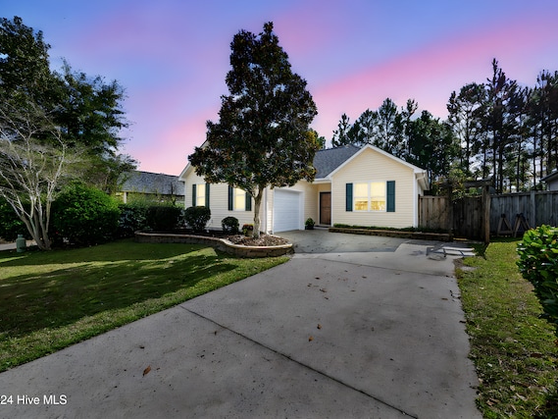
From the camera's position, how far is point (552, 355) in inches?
84.9

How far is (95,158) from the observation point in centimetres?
1491

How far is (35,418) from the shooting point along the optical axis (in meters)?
1.77

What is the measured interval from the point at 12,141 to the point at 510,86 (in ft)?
100

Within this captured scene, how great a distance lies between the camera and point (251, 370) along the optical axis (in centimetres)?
218

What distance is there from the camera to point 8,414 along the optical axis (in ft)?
5.99

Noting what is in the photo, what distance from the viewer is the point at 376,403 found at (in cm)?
175

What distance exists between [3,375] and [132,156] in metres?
20.6

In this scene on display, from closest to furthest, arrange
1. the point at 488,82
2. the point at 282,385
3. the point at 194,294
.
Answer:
the point at 282,385, the point at 194,294, the point at 488,82

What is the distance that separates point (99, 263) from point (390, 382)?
301 inches

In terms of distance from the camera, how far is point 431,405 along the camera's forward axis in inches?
66.9

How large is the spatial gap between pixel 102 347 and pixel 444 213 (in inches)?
488

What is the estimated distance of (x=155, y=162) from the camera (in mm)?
25976

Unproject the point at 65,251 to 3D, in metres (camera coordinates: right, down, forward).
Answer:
(-7.78, 1.54, 9.21)

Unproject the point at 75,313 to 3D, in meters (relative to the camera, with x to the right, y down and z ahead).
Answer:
(-2.90, 1.48, 3.59)

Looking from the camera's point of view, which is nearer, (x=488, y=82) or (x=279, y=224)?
(x=279, y=224)

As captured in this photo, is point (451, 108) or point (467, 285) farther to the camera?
point (451, 108)

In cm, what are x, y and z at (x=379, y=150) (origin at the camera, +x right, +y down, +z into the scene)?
(503, -295, 1178)

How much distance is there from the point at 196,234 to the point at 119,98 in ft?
46.3

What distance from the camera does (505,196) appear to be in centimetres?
1014

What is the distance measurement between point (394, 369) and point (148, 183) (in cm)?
3131

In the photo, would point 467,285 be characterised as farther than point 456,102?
No

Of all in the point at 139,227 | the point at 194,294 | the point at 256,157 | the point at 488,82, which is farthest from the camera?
the point at 488,82
